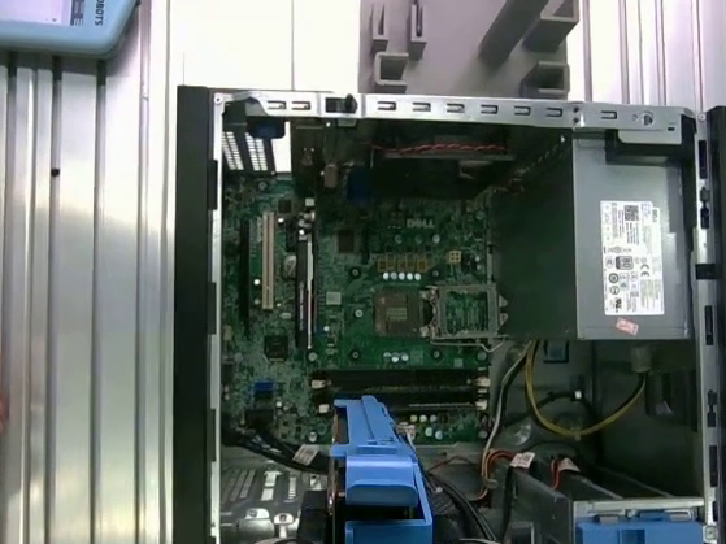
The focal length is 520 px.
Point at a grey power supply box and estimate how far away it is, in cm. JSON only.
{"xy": [592, 233], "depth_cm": 34.4}
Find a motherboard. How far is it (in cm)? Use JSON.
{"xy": [352, 297], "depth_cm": 47.2}
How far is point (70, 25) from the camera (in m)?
0.447
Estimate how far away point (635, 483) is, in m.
0.386
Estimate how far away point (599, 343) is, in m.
0.488
